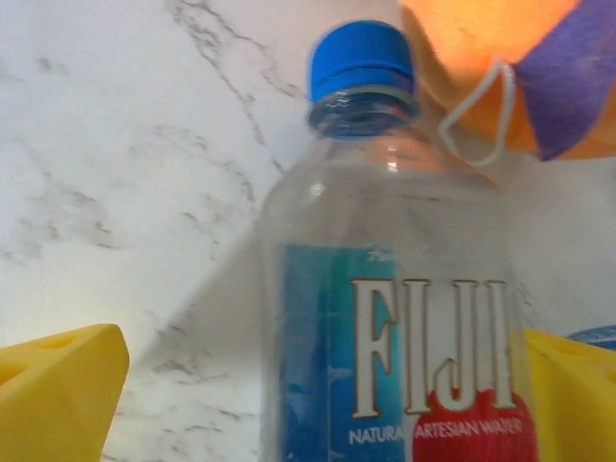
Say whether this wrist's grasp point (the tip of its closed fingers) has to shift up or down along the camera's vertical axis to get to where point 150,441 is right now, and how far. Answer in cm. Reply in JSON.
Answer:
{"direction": "down", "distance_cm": 2.6}

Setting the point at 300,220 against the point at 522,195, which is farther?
the point at 522,195

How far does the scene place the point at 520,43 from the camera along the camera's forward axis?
8.7 cm

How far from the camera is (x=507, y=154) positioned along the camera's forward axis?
15.9cm

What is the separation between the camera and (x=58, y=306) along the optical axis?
0.325ft

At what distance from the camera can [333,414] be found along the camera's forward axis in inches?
2.53

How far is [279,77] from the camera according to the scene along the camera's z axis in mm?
134

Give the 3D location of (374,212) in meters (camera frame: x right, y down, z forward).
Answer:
(0.014, -0.003, 0.077)

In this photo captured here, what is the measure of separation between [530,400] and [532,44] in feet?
0.26

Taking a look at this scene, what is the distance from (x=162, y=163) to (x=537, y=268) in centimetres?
14.6

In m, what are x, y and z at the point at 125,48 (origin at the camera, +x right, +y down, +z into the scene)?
(-0.058, -0.058, 0.120)

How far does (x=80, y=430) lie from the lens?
3.12 inches

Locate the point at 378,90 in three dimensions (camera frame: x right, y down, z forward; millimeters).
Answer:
(18, -35, 95)

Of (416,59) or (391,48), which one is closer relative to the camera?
(391,48)

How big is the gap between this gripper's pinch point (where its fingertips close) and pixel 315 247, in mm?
33

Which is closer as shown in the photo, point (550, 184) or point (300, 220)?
point (300, 220)

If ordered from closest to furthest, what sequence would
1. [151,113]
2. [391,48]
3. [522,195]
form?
[391,48] → [151,113] → [522,195]

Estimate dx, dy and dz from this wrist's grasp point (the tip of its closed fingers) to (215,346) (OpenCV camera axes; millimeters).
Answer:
(-27, 4, 13)

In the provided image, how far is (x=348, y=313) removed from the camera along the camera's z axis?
6.8cm

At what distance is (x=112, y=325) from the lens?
91 mm

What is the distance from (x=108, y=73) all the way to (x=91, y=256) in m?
0.06

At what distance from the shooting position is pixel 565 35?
0.256ft

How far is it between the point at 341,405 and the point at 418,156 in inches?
2.14

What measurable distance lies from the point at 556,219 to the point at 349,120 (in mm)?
117

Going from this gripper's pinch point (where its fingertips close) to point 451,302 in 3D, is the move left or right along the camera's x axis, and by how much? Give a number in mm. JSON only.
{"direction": "right", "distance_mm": 27}

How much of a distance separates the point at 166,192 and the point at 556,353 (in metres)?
0.11

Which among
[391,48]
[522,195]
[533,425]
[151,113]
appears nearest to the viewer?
[533,425]
